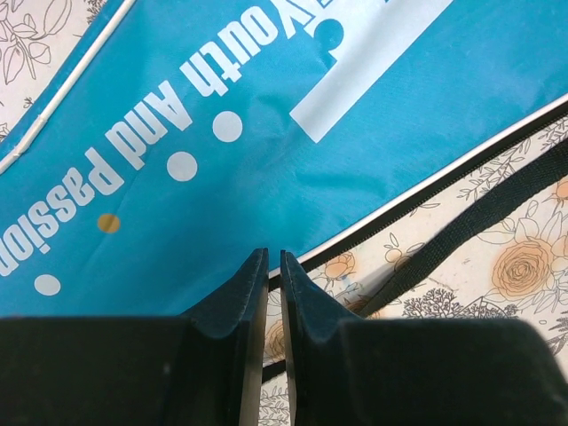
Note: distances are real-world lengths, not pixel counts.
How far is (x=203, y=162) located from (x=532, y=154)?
178mm

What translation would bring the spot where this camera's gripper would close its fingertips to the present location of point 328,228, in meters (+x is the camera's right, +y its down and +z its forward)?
(0.027, -0.012, 0.022)

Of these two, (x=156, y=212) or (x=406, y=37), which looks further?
(x=156, y=212)

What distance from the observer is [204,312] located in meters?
0.083

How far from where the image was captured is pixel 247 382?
0.279ft

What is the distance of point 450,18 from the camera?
0.148 m

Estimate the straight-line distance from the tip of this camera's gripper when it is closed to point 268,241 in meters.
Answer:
0.024

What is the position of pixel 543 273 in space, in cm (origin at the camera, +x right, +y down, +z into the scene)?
(16.7, 3.6, 21.5)

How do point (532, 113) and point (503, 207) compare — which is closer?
point (532, 113)

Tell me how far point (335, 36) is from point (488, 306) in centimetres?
18.7

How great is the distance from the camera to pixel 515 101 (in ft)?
0.547

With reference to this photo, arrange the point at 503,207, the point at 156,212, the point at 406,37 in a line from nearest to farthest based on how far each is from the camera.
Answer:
1. the point at 406,37
2. the point at 156,212
3. the point at 503,207

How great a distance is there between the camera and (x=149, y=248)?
176 millimetres

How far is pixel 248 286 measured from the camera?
10.3 cm

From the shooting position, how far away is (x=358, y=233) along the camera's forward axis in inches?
7.43

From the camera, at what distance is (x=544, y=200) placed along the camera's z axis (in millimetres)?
199

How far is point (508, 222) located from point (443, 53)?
0.357 feet

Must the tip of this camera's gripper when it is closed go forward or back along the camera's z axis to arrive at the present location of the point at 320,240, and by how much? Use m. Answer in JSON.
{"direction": "forward", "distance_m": 0.023}

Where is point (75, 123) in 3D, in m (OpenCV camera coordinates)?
(-0.093, -0.043, 0.160)

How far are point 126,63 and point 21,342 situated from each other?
15.1 centimetres

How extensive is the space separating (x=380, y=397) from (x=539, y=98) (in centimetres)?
19.7

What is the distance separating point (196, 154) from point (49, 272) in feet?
0.330

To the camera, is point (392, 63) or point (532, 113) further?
point (532, 113)

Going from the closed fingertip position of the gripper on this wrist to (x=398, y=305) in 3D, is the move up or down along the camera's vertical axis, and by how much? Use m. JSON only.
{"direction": "down", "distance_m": 0.037}

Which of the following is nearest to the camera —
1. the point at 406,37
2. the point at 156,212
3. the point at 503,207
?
the point at 406,37

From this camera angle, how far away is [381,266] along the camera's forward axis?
0.666 ft

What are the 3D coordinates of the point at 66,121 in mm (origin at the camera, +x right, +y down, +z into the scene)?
(-98, -44, 160)
